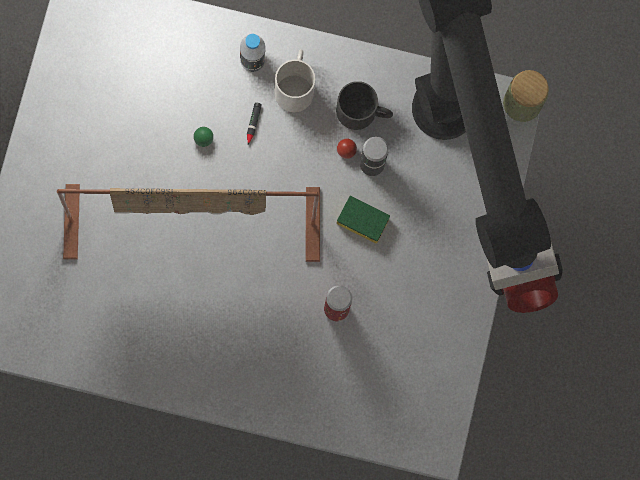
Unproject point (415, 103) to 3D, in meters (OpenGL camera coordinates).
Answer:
(0.203, 0.290, -4.115)

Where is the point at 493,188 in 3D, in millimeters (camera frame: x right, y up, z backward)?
(330, 98, -3683)

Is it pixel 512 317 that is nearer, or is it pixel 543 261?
pixel 543 261

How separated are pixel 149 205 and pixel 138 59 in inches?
16.83

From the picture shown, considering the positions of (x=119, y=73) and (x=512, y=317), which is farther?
(x=512, y=317)

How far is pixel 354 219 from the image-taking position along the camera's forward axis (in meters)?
4.063

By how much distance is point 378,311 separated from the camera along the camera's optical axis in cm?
405.5

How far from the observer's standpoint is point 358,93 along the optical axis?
414.7 centimetres

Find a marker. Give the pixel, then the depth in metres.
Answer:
(253, 121), 4.114 metres

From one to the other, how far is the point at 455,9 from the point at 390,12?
1270 mm

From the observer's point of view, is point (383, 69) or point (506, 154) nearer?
point (506, 154)

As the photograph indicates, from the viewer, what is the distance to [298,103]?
160.39 inches

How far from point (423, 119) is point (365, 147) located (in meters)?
0.185

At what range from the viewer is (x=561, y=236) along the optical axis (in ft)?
15.697

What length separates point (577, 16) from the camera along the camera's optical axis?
193.07 inches

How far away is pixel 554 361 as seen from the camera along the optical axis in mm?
4719

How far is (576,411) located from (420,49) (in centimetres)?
98.4

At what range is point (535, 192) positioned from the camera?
4.805 metres

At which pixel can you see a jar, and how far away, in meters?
(526, 96), 4.034 meters
